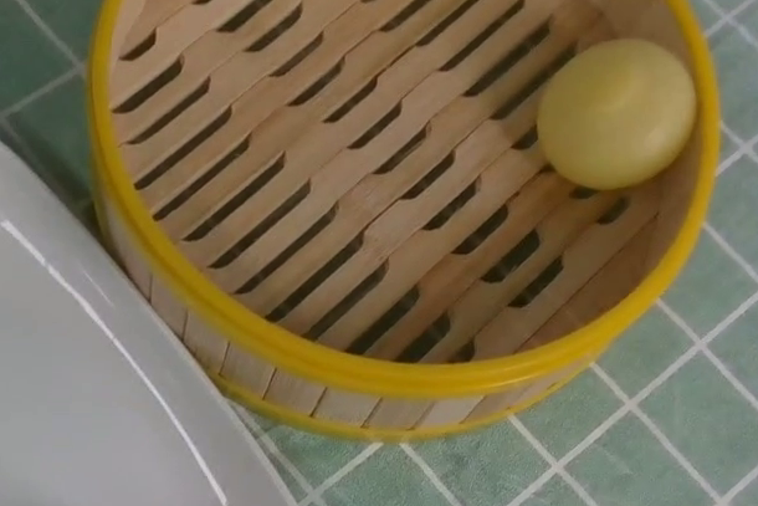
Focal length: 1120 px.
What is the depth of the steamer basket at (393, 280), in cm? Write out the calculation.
Real span ≈ 21.1 cm
Edge pixels: (98, 177), (712, 177)
Span in pixels = 712 − 98 = 614 px
Depth = focal length × real span ÷ span in pixels = 1120 × 21.1 ÷ 614 = 38.5 cm
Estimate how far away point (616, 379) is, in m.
0.44
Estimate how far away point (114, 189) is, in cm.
37.9
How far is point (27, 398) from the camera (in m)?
0.41
